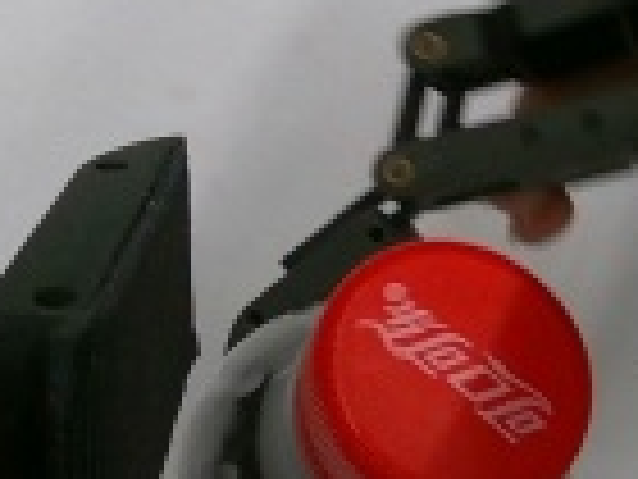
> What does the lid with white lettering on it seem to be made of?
It seems to be made of plastic.
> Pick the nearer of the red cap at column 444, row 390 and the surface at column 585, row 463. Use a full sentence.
Of the two, the red cap at column 444, row 390 and the surface at column 585, row 463, the one nearest the camera is the red cap at column 444, row 390.
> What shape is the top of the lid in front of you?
The top of the lid is round.
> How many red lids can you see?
There is one red lid.
